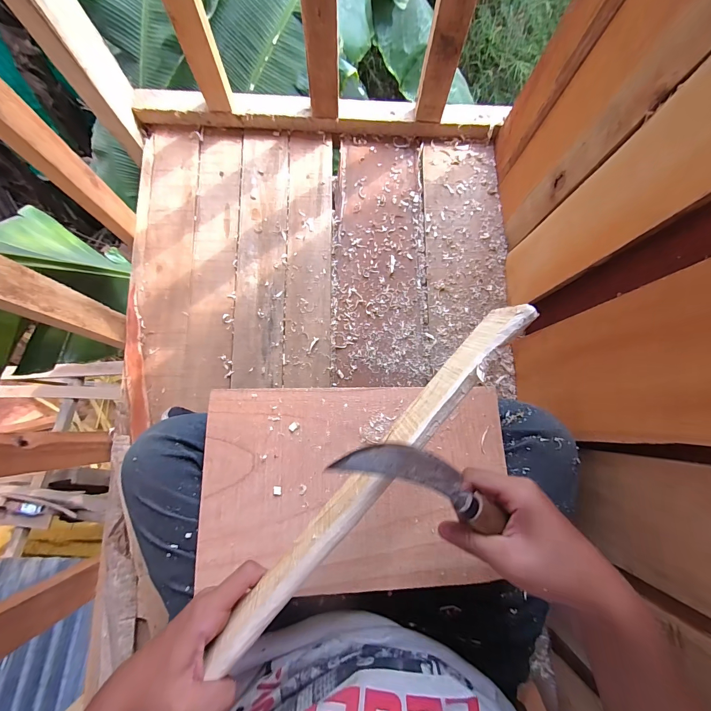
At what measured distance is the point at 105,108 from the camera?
1.925 feet

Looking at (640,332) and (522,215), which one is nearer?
(640,332)

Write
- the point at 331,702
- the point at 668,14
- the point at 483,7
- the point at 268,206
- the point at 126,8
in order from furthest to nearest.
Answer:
the point at 483,7 > the point at 126,8 > the point at 268,206 > the point at 668,14 > the point at 331,702

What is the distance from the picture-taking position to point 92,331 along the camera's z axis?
1.706 ft

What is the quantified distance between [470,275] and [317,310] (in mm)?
298

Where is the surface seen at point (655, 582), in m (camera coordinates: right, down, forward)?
(0.305, 0.230, 0.342)

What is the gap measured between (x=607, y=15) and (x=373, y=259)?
424 millimetres

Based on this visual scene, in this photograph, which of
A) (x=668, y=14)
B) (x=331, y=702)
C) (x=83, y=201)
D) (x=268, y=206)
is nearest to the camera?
(x=331, y=702)

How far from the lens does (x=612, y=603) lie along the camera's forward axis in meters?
0.226

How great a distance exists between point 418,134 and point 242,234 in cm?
41.2

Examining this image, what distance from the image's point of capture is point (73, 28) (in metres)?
0.508

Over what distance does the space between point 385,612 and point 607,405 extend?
353mm

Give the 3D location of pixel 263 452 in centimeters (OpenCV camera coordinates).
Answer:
(-9.9, 10.3, 36.0)

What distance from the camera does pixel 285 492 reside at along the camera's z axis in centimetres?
35.1

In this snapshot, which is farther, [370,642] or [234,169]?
[234,169]

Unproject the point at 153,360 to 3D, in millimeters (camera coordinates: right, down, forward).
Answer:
(-358, 9, 598)

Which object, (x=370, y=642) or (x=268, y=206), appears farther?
(x=268, y=206)

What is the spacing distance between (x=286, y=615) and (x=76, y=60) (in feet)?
2.735

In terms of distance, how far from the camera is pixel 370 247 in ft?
2.138

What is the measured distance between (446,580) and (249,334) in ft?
1.568

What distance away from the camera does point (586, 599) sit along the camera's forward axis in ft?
0.750

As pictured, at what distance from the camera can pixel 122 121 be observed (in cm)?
62.0

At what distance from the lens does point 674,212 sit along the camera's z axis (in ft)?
1.058
